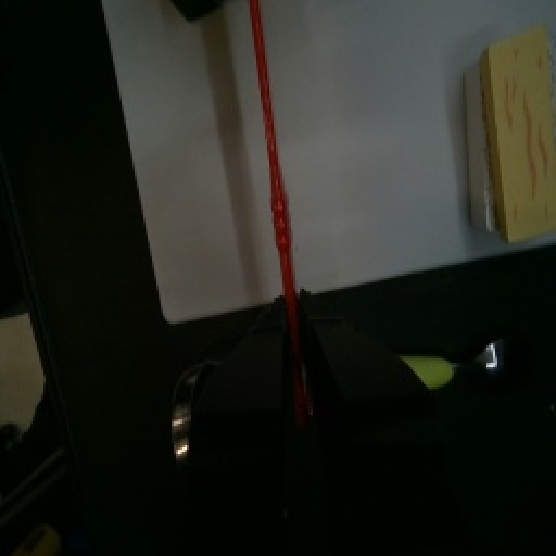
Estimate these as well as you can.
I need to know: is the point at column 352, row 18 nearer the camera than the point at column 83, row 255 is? yes
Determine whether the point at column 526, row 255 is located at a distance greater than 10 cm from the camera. yes
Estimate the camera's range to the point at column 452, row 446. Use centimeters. 22.0
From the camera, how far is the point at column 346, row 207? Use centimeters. 20.7
